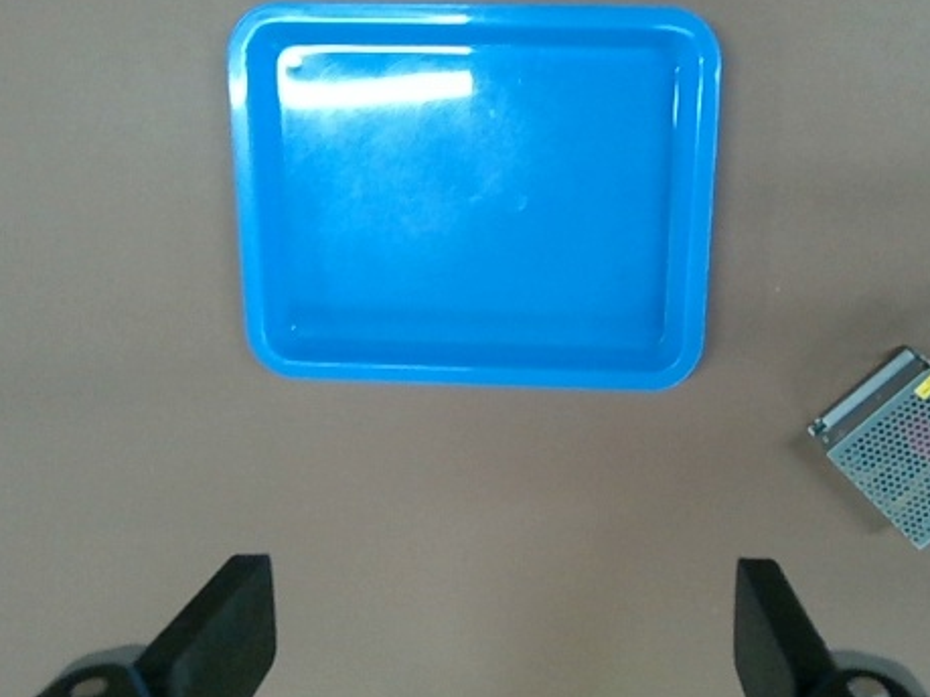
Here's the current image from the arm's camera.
Query: Find the distance between the blue tray at 477,183 and the camera. (Unit: mm) A rough figure will do.
Result: Seen from the camera, the blue tray at 477,183 lies at a depth of 573 millimetres.
Query: Would the blue tray at 477,183 make it through a 200 millimetres-wide passage? Return a boolean.
Result: false
